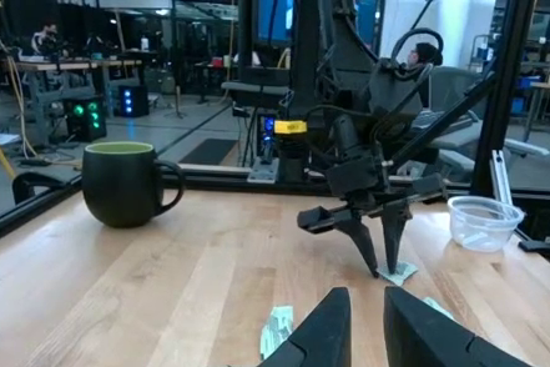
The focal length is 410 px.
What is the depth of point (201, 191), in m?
0.718
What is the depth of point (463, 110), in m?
0.749
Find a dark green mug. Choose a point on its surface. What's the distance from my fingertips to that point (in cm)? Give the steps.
Where the fingertips would meet: pixel (363, 299), depth ≈ 11.0 cm
Dark green mug: pixel (121, 176), depth ≈ 51.9 cm
Forward = object depth - fingertip depth = 51.9 - 11.0 = 40.9 cm
Right of the fingertips ≈ -27.5 cm
Down from the fingertips ≈ -8.6 cm
Distance = √(forward² + right² + down²) = √(40.9² + (-27.5)² + (-8.6)²) = 50.0 cm
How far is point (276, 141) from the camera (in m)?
0.734
